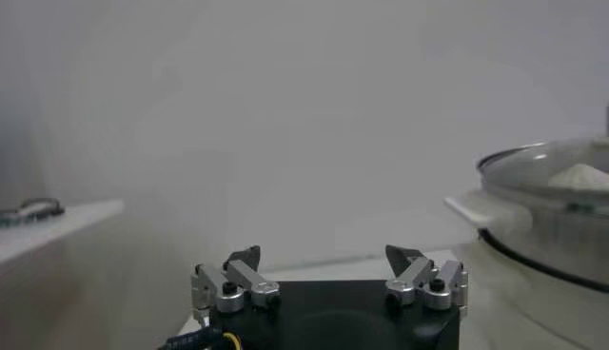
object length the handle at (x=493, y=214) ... 80mm
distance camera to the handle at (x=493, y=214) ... 263mm
